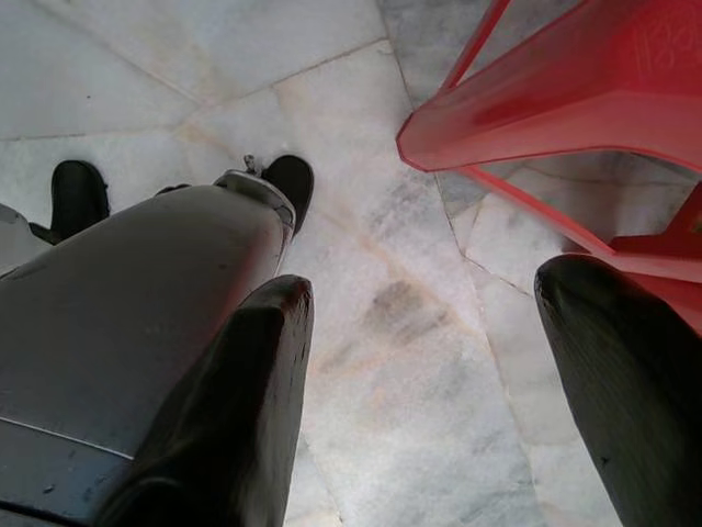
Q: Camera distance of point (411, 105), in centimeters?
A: ~59.7 centimeters
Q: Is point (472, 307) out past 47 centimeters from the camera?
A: Yes
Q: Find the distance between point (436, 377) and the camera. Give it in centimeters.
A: ~68.5 centimeters
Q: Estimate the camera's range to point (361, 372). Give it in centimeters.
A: ~68.2 centimeters
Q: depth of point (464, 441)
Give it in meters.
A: ~0.711 meters
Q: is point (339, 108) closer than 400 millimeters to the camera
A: No
